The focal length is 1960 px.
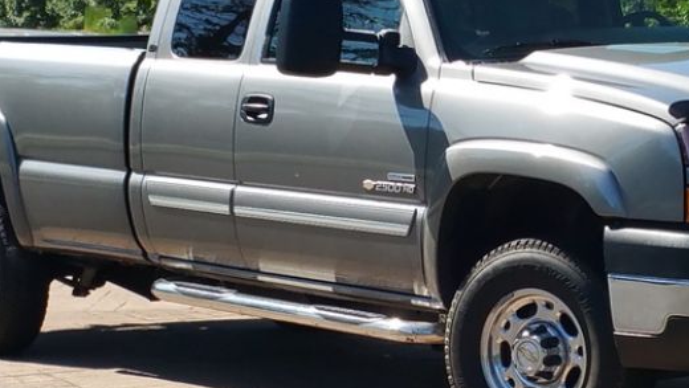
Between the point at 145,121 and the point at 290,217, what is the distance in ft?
3.54

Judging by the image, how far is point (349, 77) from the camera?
7.86 m

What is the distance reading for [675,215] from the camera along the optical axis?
656 cm

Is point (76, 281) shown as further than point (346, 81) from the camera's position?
Yes

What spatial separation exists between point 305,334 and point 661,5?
3.25 m

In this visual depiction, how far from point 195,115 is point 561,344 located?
7.22 feet

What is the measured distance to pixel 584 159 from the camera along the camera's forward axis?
6.78 meters

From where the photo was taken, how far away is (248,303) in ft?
27.2

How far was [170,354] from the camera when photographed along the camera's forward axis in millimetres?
10099

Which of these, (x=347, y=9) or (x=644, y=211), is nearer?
(x=644, y=211)

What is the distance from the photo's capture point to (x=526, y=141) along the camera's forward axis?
705 centimetres

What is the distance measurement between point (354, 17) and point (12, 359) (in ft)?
9.31

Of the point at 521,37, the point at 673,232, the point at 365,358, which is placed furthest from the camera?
the point at 365,358

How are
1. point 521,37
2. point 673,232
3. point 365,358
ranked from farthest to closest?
1. point 365,358
2. point 521,37
3. point 673,232

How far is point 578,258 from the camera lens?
6.98 metres

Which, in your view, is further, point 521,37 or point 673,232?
point 521,37

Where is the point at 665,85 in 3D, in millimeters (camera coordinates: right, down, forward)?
(1119, -379, 6791)

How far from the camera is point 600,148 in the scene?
6735mm

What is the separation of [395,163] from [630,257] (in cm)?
128

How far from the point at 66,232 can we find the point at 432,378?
1.85 m

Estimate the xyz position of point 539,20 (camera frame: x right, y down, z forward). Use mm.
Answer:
(785, -697, 7851)

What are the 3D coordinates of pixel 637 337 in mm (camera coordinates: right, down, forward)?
(996, 486, 6628)

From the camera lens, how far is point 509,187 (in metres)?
7.36
